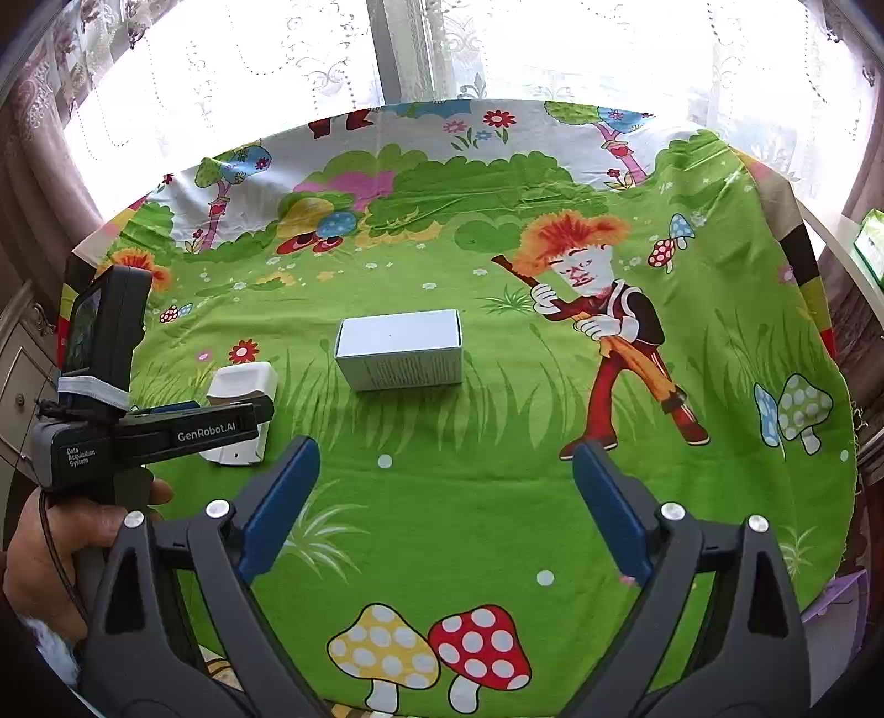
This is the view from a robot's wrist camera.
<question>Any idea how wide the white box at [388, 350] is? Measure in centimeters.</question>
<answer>5.2 cm</answer>
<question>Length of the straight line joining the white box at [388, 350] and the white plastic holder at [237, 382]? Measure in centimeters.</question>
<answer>13.4 cm</answer>
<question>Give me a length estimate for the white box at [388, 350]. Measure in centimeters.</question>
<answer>8.3 cm</answer>
